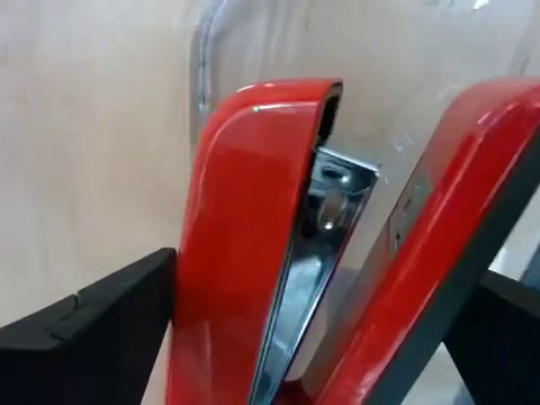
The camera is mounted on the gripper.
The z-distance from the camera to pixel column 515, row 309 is 0.070 metres.
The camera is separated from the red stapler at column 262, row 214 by 0.079 metres.
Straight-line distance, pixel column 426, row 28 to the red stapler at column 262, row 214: 0.082 metres.
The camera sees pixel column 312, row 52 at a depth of 0.109 metres.
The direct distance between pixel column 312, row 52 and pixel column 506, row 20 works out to 0.064 metres.
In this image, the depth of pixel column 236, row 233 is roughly 0.081 metres.
